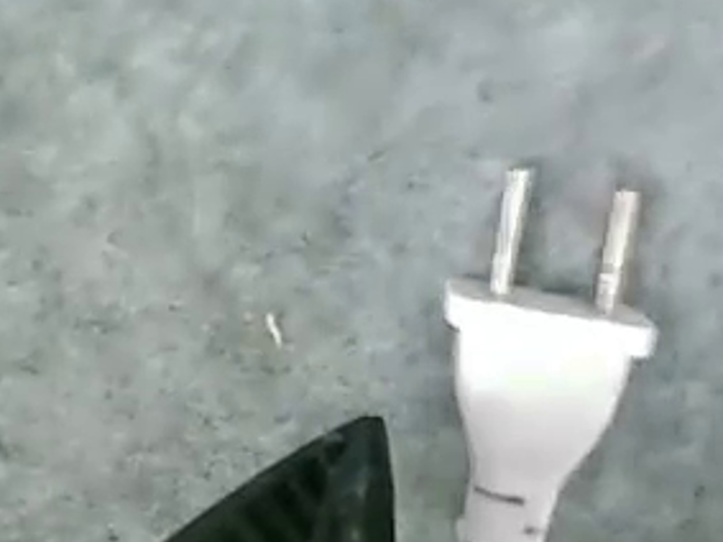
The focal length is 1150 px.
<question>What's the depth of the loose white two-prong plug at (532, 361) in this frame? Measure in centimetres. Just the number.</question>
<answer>13.3</answer>
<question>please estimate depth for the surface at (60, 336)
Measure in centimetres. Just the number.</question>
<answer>14.3</answer>
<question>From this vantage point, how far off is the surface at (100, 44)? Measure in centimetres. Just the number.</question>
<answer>13.0</answer>
